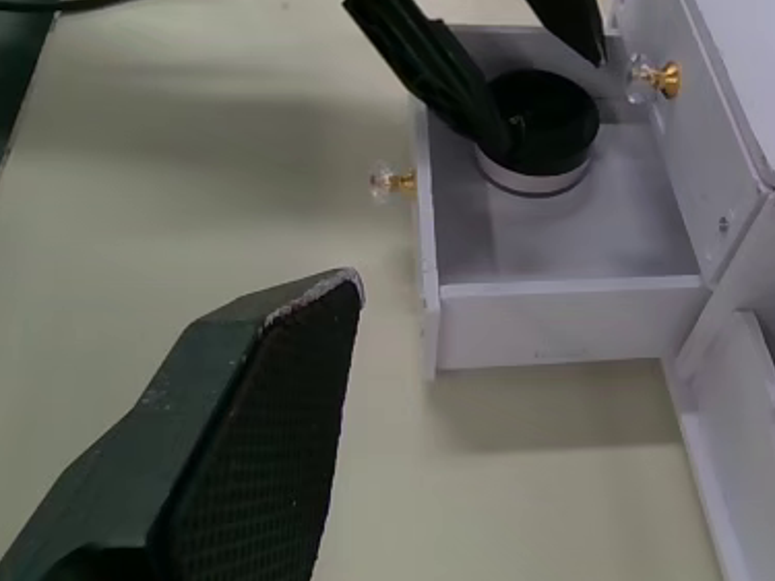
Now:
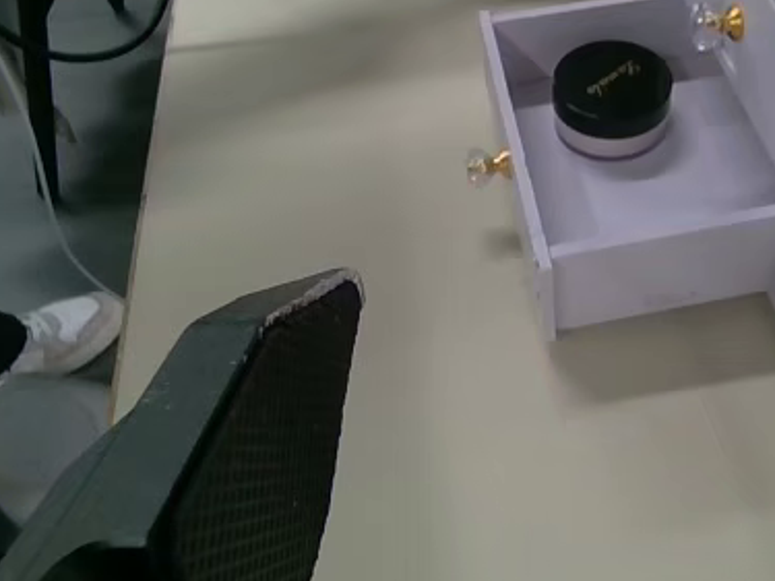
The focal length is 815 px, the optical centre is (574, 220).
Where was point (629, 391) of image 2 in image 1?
[502, 445]
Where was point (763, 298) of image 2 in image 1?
[655, 365]
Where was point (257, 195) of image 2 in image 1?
[137, 170]
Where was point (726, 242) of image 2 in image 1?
[626, 307]
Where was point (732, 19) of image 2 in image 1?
[668, 77]
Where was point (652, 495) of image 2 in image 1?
[507, 561]
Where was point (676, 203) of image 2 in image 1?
[583, 251]
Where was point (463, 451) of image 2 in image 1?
hidden
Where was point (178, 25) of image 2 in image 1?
out of view
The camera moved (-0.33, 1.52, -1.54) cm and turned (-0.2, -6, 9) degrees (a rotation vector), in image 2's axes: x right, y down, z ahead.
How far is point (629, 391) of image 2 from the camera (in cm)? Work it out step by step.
Match in image 1: (502, 445)
Lens distortion: small
Without the rotation = (502, 445) rotated by (0.2, 6, -9) degrees = (623, 443)
Shift in y = 443 - 391 = 52 px
Pixels from centre = 443 - 220 = 223 px
Depth = (focal length * move down - pixels from centre * move ahead) / shift = (815 * 1.52 - 223 * (-1.54)) / 52 = (1238.8 - (-343.42)) / 52 = 1582.22 / 52 = 30.4 cm
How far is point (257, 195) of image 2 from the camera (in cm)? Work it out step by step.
Match in image 1: (137, 170)
Lens distortion: too large to triangulate
Depth by eye ≈ 36.3 cm
